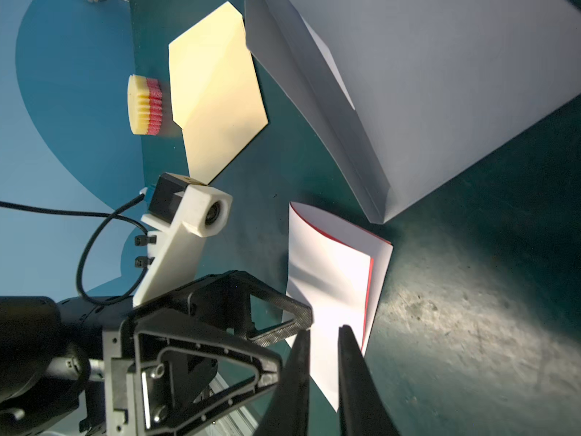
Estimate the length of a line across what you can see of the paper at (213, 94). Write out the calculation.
Actual size: about 17.9 cm
Edges: (196, 24), (230, 161)
Apparent size = sqrt((230 - 196)^2 + (161 - 24)^2) = 141 px
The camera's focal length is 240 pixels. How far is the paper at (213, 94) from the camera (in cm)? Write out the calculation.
Distance from the camera = focal length * actual size / apparent size = 240 * 17.9 / 141 = 30.5 cm
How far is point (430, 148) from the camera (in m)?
0.128
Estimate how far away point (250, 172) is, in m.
0.256
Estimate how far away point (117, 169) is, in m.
0.601
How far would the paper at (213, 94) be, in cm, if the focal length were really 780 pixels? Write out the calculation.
Distance from the camera = focal length * actual size / apparent size = 780 * 17.9 / 141 = 99.0 cm
